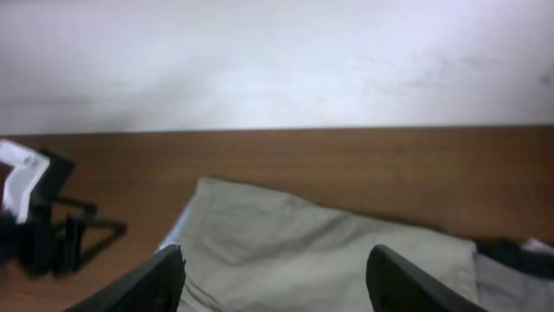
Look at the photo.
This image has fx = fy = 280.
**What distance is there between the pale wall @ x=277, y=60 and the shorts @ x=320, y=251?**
Around 38.1 cm, point to point.

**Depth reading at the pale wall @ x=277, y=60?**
About 55.0 cm from the camera.

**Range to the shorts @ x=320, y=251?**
The depth is 54.1 cm.

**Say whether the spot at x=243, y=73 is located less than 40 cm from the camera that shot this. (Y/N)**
N

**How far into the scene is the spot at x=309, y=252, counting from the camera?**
That's 54.2 cm.

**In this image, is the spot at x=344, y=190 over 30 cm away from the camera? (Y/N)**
Y

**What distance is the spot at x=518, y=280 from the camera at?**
That's 44.5 cm.

